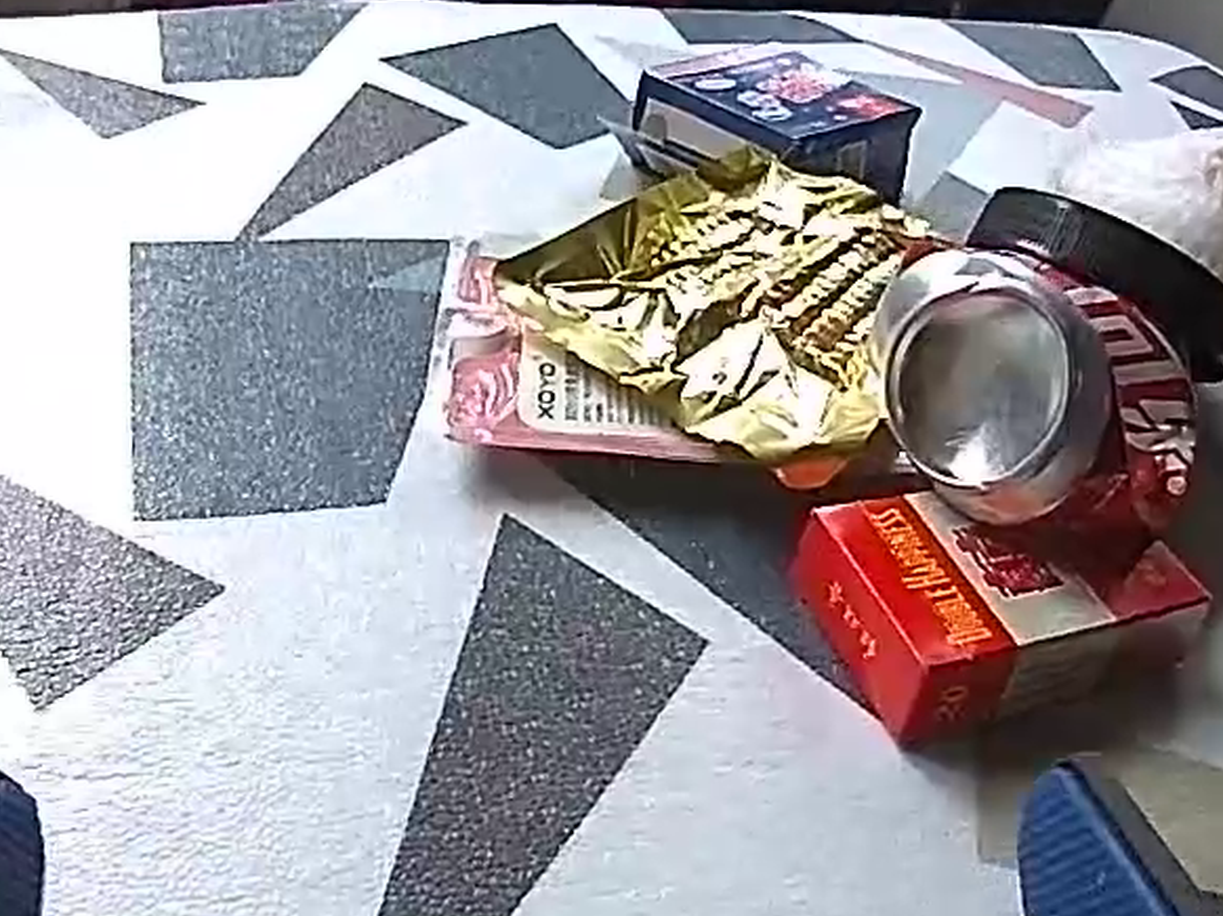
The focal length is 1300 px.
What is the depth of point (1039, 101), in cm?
62.8
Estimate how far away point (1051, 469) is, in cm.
27.5
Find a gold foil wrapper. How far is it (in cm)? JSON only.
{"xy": [721, 295], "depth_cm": 35.8}
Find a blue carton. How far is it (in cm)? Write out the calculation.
Position in the image: (744, 95)
Opposite edges: (643, 75), (908, 139)
Apparent span = sqrt((908 - 643)**2 + (139 - 75)**2) = 273 px
Actual span ~ 10.7 cm
Depth = focal length * actual span / apparent span = 1300 * 10.7 / 273 = 51.0 cm
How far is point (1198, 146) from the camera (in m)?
0.341
